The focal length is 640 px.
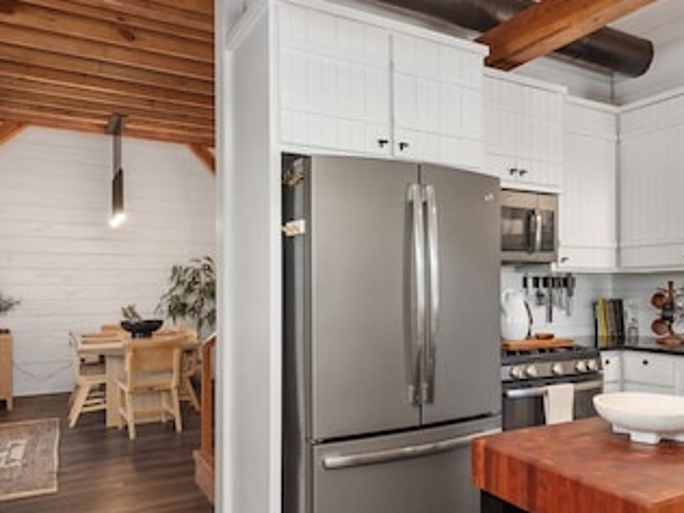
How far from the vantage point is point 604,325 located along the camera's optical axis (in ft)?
14.0

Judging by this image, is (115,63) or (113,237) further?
(113,237)

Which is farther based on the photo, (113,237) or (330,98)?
(113,237)

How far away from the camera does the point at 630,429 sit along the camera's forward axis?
151 centimetres

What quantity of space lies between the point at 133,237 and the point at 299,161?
684 cm

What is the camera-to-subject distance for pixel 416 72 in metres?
2.99

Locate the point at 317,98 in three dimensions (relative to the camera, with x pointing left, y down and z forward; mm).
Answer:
(83, -654, 2774)

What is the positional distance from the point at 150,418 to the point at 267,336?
419 centimetres

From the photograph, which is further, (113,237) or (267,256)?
(113,237)

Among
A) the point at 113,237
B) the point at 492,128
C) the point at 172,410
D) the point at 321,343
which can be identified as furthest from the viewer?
the point at 113,237

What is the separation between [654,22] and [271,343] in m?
3.46

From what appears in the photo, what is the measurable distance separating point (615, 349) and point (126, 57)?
469 cm

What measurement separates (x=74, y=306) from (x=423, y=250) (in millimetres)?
7057

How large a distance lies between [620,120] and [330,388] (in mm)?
2863

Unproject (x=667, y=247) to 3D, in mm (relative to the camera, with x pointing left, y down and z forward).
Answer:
(-2027, -58, 3705)

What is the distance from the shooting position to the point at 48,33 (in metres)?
5.60

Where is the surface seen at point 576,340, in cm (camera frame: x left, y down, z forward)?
(-164, 59, 423)

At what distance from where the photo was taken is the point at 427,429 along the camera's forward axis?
2736 mm

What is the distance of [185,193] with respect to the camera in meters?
9.35

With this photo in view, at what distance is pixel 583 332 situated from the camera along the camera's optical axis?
14.1ft

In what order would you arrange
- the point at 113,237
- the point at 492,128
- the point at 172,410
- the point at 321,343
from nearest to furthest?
the point at 321,343
the point at 492,128
the point at 172,410
the point at 113,237

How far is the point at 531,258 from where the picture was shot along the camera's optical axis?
11.7 ft

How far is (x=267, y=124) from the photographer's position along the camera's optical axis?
9.00ft
